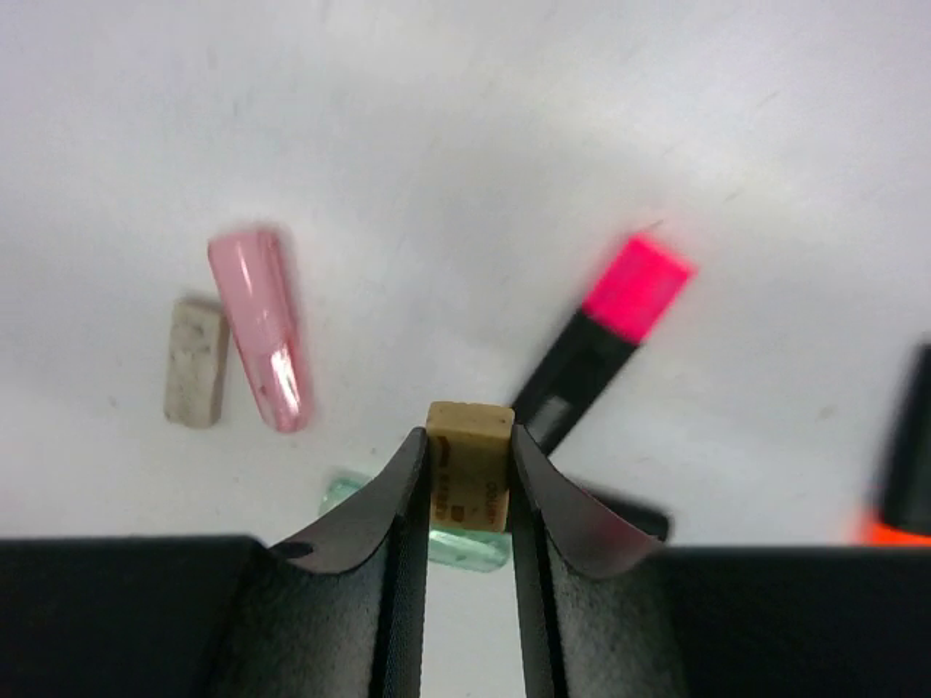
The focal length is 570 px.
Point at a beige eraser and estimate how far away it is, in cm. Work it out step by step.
Location: (198, 341)
Endpoints: (168, 361), (225, 367)
Apparent size = sqrt((225 - 168)**2 + (367 - 361)**2) = 57 px
Real size ~ 2.3 cm
Depth = focal length * real size / apparent size = 570 * 2.3 / 57 = 23.0 cm
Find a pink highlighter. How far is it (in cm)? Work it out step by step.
Location: (248, 265)
Endpoints: (240, 231), (284, 433)
Apparent size = sqrt((284 - 240)**2 + (433 - 231)**2) = 207 px
Real size ~ 8.5 cm
Depth = focal length * real size / apparent size = 570 * 8.5 / 207 = 23.4 cm
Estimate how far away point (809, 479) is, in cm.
23.3
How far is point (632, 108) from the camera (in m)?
0.199
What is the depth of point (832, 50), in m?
0.187
